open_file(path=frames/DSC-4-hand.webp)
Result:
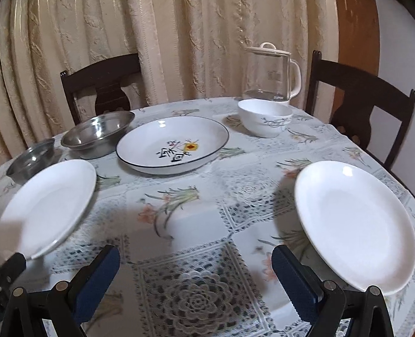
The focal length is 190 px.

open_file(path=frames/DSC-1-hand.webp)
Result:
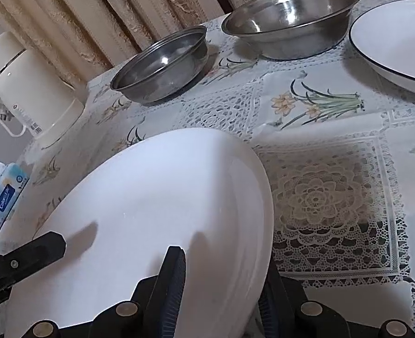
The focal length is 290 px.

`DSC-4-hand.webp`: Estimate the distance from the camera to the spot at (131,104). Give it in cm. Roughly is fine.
The z-distance from the camera to the spot at (131,104) is 75 cm.
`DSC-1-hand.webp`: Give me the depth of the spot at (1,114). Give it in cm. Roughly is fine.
The depth of the spot at (1,114) is 44 cm.
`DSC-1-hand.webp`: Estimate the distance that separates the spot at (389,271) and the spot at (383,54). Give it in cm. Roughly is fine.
The real-world distance between the spot at (389,271) and the spot at (383,54) is approximately 19 cm.
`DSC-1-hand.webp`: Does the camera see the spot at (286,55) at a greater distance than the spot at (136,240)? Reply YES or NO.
YES
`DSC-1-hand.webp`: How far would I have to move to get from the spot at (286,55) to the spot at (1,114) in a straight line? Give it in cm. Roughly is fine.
distance from the spot at (286,55) to the spot at (1,114) is roughly 51 cm
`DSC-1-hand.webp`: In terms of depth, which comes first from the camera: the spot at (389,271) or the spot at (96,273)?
The spot at (389,271) and the spot at (96,273) differ in depth, and the closer of them is the spot at (389,271).
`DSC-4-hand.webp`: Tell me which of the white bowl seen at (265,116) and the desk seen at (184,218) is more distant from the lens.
In terms of distance to the camera, between the white bowl seen at (265,116) and the desk seen at (184,218) the larger belongs to the white bowl.
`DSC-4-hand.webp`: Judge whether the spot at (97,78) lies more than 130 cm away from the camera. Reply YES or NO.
NO
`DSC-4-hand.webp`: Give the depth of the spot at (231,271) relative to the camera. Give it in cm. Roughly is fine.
The spot at (231,271) has a depth from the camera of 14 cm.
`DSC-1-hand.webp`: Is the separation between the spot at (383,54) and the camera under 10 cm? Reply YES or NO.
NO
